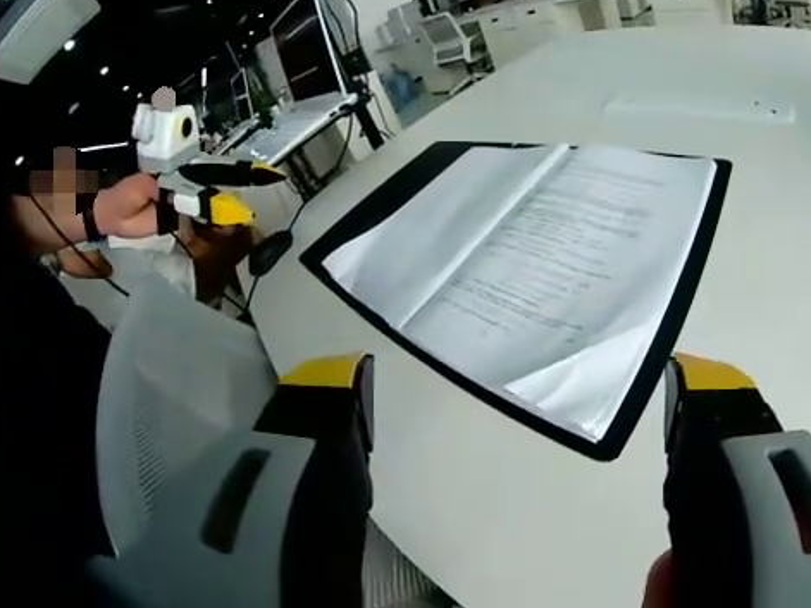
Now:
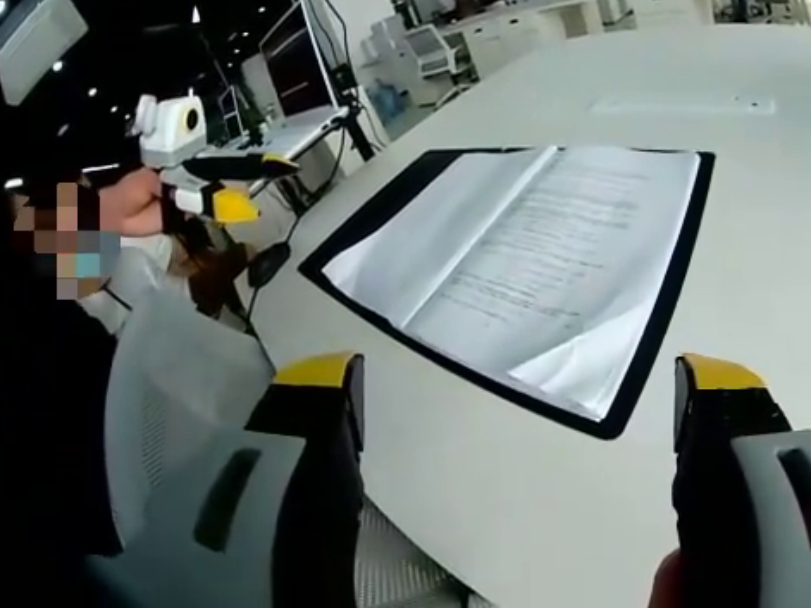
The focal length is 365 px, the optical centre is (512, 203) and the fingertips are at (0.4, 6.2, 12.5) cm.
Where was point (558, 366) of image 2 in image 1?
[558, 382]
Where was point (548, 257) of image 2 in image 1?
[553, 264]
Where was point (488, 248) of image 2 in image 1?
[491, 251]
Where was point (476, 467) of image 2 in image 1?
[468, 481]
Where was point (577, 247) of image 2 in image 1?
[584, 254]
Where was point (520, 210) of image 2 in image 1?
[527, 212]
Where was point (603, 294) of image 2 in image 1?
[609, 308]
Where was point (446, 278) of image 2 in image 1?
[447, 280]
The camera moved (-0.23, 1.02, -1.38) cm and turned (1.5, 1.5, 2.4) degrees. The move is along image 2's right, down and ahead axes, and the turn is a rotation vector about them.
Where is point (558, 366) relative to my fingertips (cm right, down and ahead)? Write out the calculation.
In image 1: (558, 382)
Lens distortion: too large to triangulate
Depth by eye: about 21.4 cm
Right of the camera: about 2.9 cm
Down from the camera: about 10.3 cm
Offset = (right, down, depth) - fingertips = (2.9, 10.3, 21.4) - (0.4, 6.2, 12.5) = (2.5, 4.1, 8.9) cm
Would closing now pinch that exact spot? no
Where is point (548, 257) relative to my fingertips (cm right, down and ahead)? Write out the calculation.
In image 1: (553, 264)
Lens distortion: small
Without the rotation = (553, 264) rotated by (-1.5, -1.5, -2.4) degrees = (546, 272)
Disparity in y = 272 - 257 = 15 px
Pixels from centre = 272 - 203 = 69 px
Depth = (focal length * move down - pixels from centre * move ahead) / disparity = (365 * 1.02 - 69 * (-1.38)) / 15 = (372.3 - (-95.22)) / 15 = 467.52 / 15 = 31.2 cm
Right of the camera = (x - centre x) * depth / focal length = (548 - 512) * 31.2 / 365 = 3.1 cm
Down from the camera = (y - centre y) * depth / focal length = (257 - 203) * 31.2 / 365 = 4.6 cm
Offset = (right, down, depth) - fingertips = (3.1, 4.6, 31.2) - (0.4, 6.2, 12.5) = (2.7, -1.6, 18.7) cm
Would closing now pinch that exact spot? no
